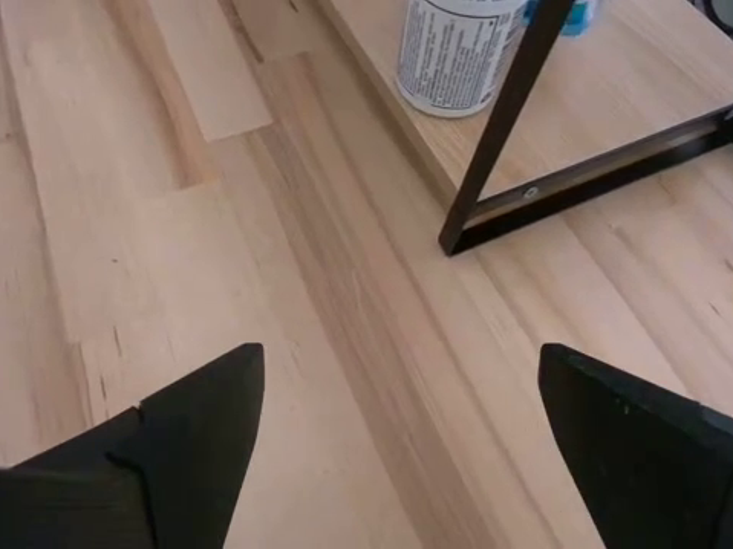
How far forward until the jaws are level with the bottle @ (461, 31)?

roughly 0.127 m

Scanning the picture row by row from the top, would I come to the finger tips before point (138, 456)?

yes

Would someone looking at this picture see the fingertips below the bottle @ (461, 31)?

yes

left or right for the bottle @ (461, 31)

right

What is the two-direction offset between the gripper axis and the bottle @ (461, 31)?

right 0.030 m and up 0.079 m

